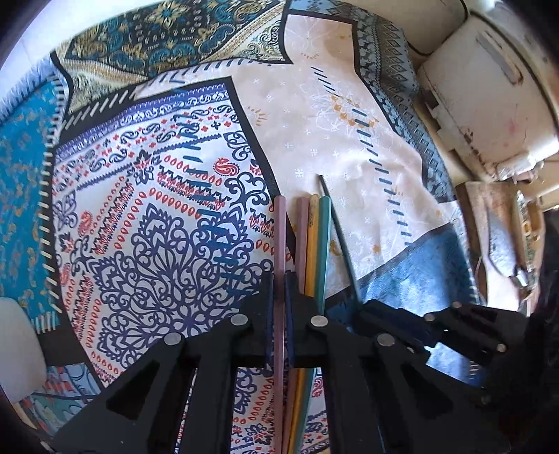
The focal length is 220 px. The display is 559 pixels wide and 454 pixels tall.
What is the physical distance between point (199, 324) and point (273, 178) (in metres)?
0.10

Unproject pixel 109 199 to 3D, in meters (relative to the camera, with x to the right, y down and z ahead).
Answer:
(-0.113, -0.017, 0.108)

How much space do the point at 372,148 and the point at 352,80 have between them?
0.10 metres

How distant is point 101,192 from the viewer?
0.353 ft

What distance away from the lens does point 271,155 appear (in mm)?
143

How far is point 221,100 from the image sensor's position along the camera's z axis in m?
0.15

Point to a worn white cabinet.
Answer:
[489,87]

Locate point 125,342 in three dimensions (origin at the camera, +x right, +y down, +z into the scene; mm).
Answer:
(-96, 74, 93)

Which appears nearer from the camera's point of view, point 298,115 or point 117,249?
point 117,249

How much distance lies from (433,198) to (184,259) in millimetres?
228

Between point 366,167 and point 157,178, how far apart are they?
161 millimetres

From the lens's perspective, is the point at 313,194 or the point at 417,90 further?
the point at 417,90

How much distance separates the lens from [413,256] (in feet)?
0.54

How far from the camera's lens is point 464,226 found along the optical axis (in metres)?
0.20

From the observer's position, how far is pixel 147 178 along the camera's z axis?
0.12 metres

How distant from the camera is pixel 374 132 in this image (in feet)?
0.57

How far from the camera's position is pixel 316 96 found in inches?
6.71

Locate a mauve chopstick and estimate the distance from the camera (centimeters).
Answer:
(279, 230), 13.1 centimeters

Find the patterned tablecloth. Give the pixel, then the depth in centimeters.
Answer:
[157,209], 11.8 centimeters

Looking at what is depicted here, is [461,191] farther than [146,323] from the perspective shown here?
Yes
